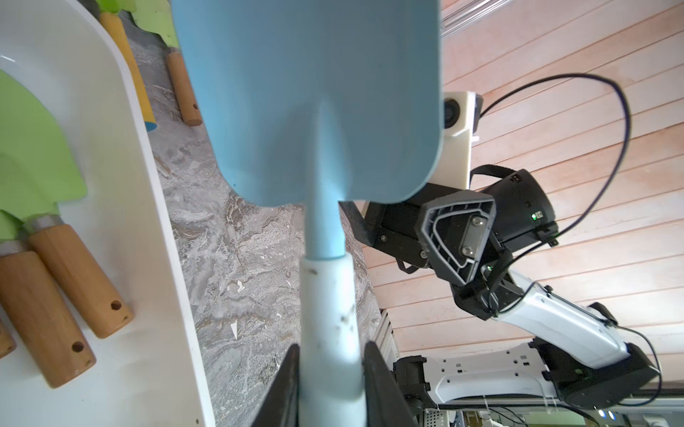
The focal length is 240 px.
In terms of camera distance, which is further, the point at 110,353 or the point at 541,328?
the point at 541,328

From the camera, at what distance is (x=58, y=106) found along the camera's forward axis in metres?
0.19

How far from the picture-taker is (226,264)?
11.91 inches

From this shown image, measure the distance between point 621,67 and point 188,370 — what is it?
0.96m

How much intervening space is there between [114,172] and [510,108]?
82.6cm

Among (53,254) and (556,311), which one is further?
(556,311)

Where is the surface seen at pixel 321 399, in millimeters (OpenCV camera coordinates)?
(-4, 49, 68)

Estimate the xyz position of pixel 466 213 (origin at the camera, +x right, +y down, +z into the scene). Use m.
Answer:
(0.099, -0.003, 0.182)

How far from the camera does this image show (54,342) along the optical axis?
0.467 ft

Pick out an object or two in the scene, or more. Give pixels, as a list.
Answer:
- blade (307, 93)

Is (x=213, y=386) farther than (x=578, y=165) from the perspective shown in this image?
No

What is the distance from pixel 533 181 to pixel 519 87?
1.809 ft

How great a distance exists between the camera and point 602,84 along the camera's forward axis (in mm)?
572

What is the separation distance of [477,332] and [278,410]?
85.4cm

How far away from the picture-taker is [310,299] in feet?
0.24

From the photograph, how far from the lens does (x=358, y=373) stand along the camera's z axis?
73 mm

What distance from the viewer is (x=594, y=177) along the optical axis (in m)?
0.59

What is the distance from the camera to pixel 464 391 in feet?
1.42
